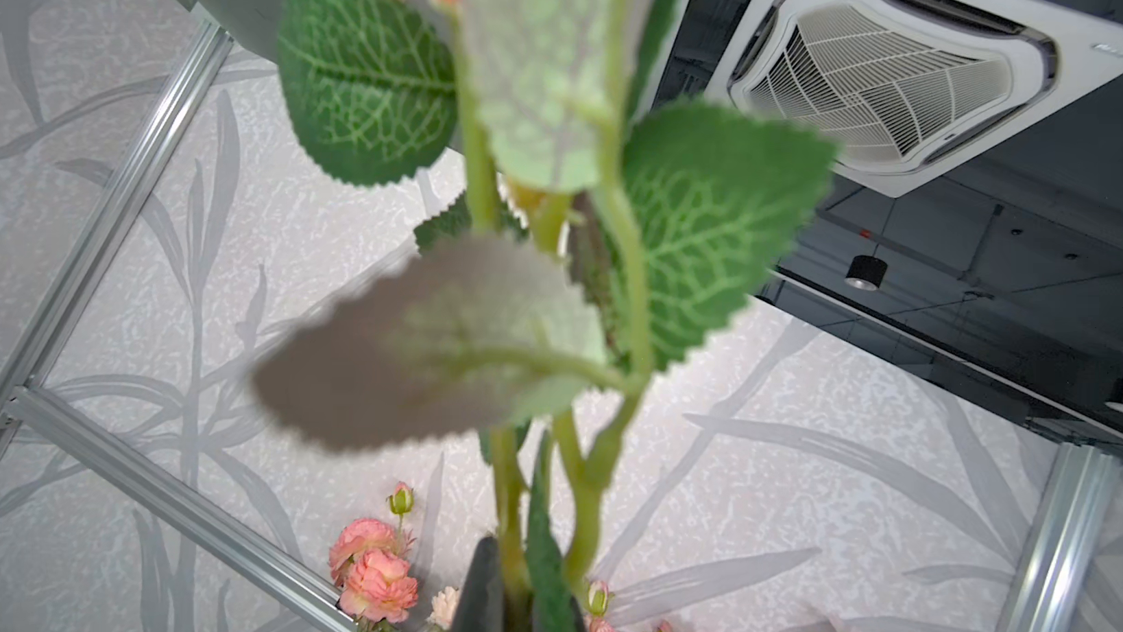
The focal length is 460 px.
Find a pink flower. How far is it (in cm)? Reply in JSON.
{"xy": [380, 593], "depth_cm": 45.1}
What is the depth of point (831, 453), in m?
0.556
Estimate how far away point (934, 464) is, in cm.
54.3
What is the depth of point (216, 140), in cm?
68.6
